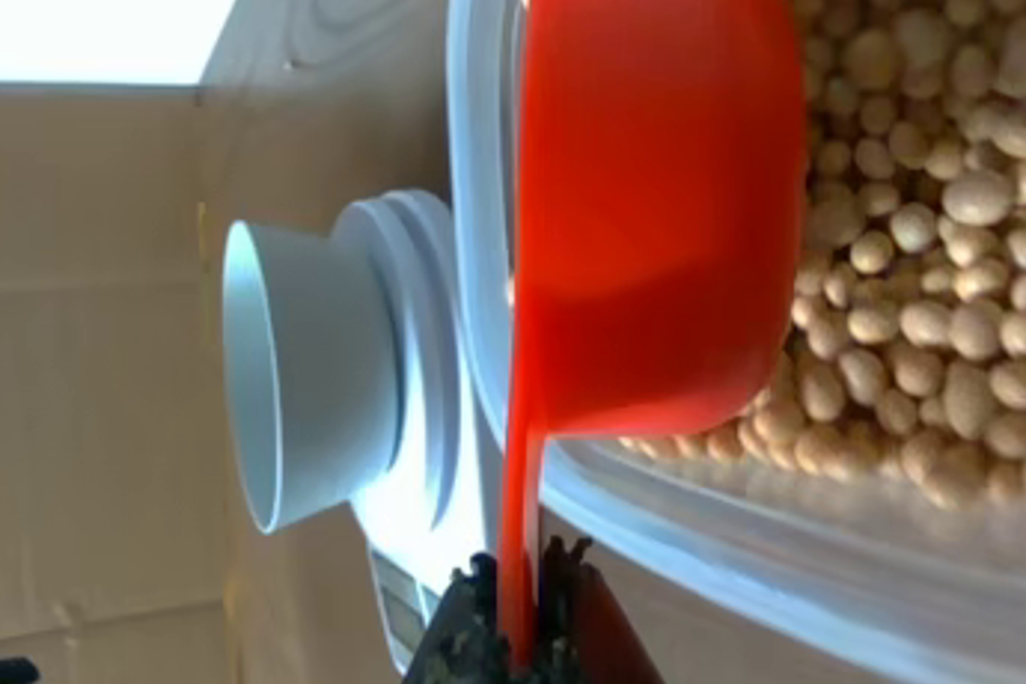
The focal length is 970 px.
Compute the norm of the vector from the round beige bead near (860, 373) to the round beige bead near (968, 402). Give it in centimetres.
1.6 cm

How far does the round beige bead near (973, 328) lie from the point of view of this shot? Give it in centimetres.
11.0 cm

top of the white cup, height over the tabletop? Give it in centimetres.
8.5 cm

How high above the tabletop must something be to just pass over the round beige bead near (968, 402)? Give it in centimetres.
5.1 cm

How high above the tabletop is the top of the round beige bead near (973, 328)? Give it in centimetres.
5.1 cm

